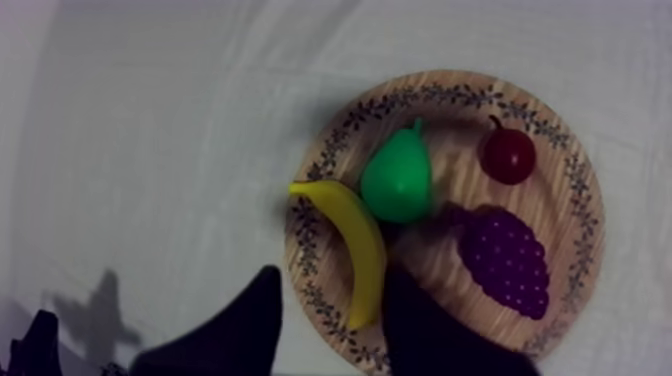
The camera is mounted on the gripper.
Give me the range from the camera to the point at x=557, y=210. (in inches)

12.8 in

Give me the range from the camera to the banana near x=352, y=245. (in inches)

13.4 in

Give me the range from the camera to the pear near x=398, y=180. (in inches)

12.6 in

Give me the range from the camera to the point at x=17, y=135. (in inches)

20.9 in

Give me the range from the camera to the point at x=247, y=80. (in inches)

16.1 in

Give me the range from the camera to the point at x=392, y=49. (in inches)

14.8 in

